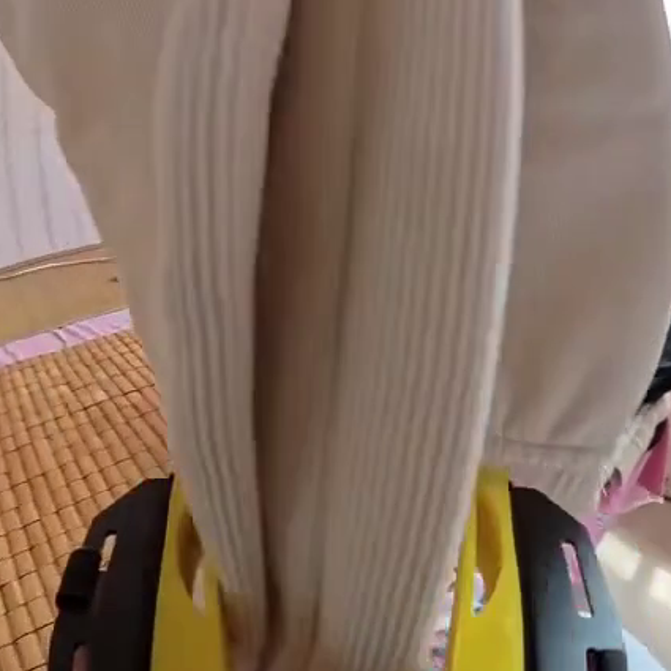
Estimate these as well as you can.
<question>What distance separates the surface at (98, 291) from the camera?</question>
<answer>1.56 m</answer>
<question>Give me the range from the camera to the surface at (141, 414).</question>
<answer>0.82 m</answer>
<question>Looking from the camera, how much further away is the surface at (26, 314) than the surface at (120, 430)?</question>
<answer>0.63 m</answer>
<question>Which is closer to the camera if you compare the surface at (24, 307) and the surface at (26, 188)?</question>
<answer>the surface at (24, 307)</answer>
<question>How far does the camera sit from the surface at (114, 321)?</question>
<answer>1.24 m</answer>
